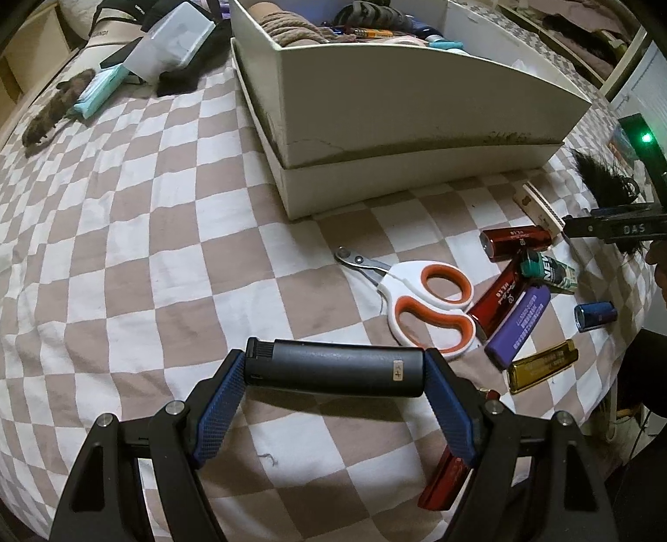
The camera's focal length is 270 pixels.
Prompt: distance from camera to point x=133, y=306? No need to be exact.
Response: 13cm

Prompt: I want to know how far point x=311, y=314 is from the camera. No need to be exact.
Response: 15cm

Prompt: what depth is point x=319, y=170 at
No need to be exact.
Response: 14cm

